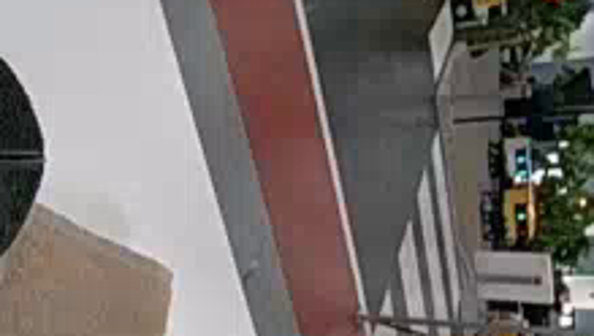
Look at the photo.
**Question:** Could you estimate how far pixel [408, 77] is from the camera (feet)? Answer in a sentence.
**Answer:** I'd estimate 17.8 feet.

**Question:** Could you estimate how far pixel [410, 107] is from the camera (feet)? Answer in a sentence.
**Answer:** I'd estimate 18.1 feet.

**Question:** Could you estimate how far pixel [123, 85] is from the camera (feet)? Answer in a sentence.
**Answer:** I'd estimate 1.3 feet.

